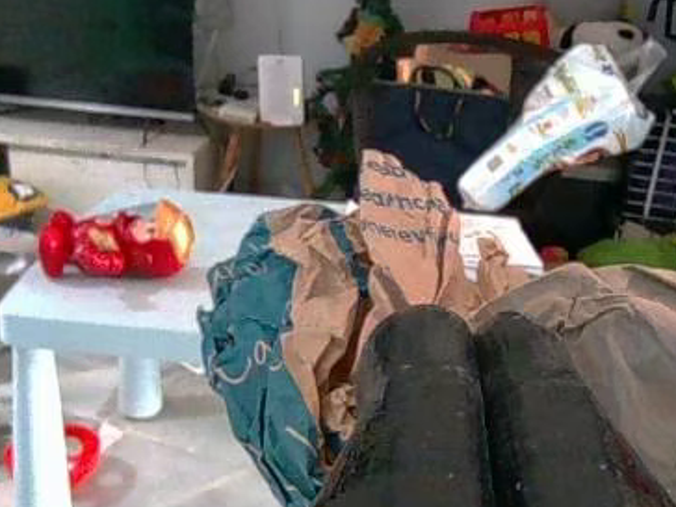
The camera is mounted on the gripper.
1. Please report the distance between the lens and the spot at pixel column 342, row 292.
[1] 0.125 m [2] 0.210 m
[1] 0.125 m
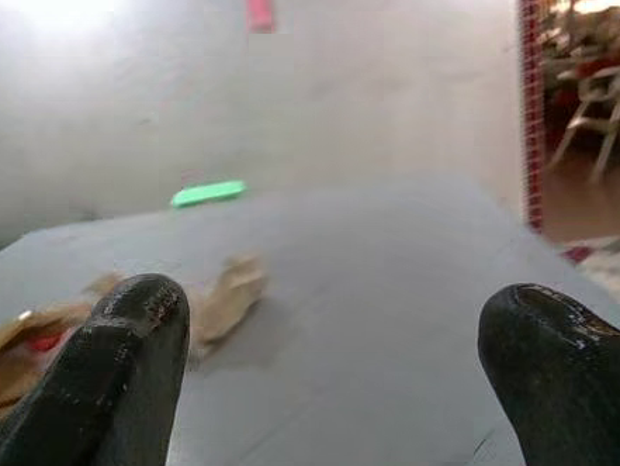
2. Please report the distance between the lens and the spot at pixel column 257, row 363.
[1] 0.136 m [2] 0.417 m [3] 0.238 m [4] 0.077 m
[2] 0.417 m
